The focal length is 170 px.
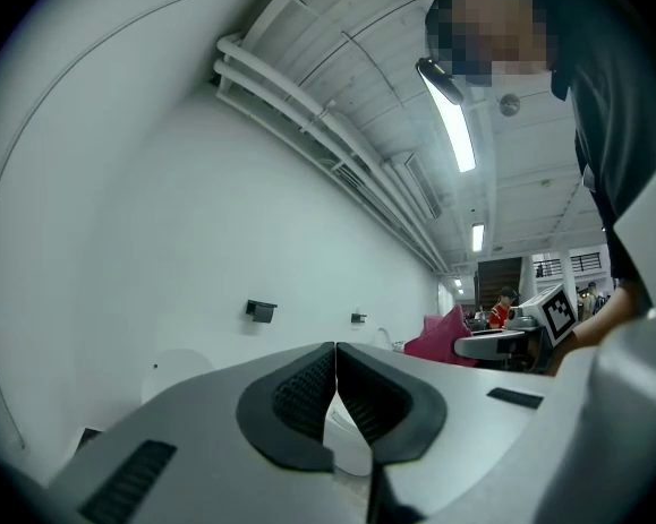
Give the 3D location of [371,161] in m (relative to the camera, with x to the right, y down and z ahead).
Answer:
(0.415, -0.990, 1.494)

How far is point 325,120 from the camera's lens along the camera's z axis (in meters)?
1.120

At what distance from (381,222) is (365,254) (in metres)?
0.644

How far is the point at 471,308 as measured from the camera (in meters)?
4.291

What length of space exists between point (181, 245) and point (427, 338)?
1.180m

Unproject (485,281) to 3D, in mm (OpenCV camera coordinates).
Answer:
(4255, 546, 3605)

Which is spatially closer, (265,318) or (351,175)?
(265,318)

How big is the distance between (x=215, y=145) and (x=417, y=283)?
3.833 m

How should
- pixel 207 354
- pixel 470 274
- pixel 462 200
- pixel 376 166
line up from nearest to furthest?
pixel 207 354 → pixel 376 166 → pixel 462 200 → pixel 470 274

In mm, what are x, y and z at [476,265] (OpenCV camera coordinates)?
(4022, 110, 3741)

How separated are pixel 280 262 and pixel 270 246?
0.467 ft

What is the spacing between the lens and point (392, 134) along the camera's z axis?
1450 mm

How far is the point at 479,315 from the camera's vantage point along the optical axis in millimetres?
3608

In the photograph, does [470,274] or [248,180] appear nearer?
[248,180]

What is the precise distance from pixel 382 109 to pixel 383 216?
1448 millimetres

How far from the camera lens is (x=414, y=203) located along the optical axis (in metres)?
2.093

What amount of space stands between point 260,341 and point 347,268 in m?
1.096

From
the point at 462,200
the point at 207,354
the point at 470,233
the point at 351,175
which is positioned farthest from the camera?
the point at 470,233

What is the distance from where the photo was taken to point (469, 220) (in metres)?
2.413

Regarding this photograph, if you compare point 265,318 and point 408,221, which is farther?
point 408,221

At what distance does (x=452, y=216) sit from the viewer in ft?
8.152

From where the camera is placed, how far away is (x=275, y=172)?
4.310 feet

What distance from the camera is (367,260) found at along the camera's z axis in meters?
2.093
